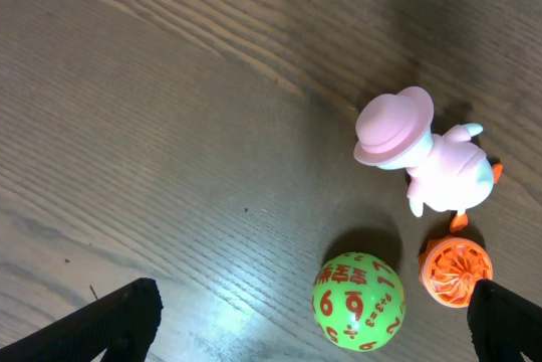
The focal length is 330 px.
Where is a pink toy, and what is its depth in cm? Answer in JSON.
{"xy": [454, 175], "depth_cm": 22.2}
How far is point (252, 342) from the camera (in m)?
0.27
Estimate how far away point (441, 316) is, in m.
0.27
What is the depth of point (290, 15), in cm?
26.8
